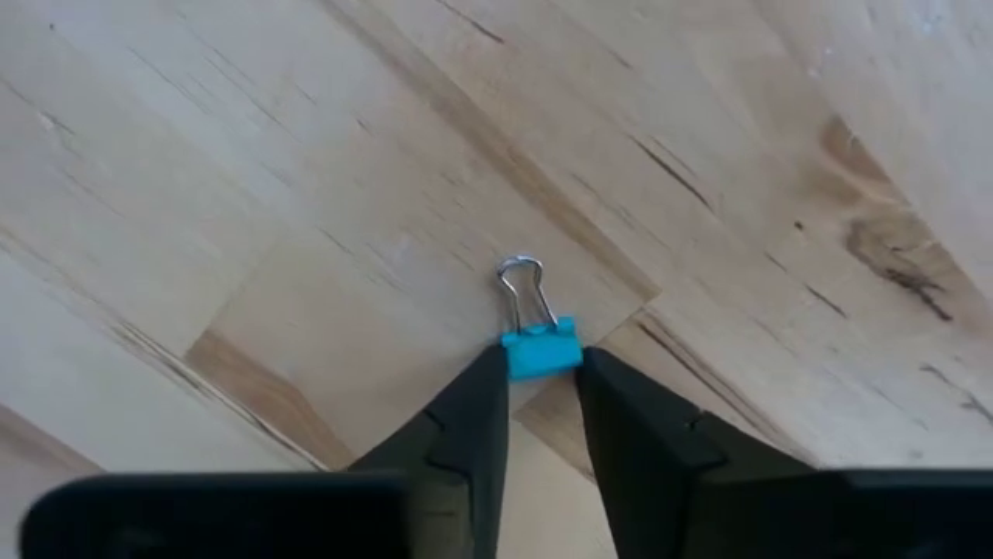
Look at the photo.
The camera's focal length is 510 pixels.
Distance from the fingertips to the small blue binder clip @ (542, 348): 0.011 m.
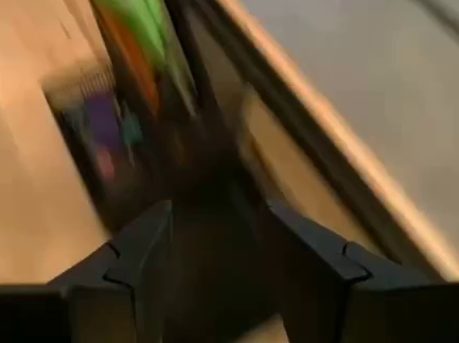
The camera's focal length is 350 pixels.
Distance from the fingertips to the purple block @ (102, 122): 0.189 m.
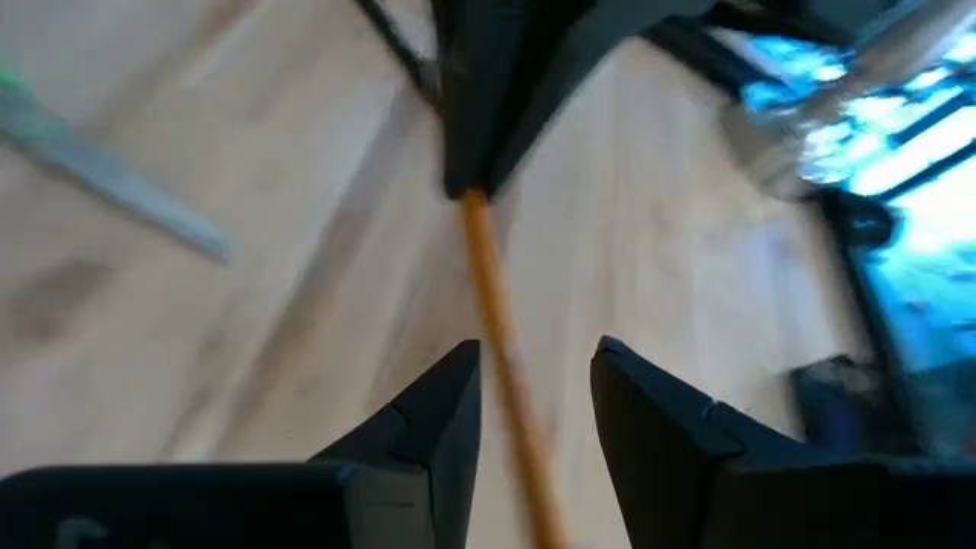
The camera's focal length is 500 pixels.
Distance from the fingertips to the scissors @ (107, 171): 0.186 m.
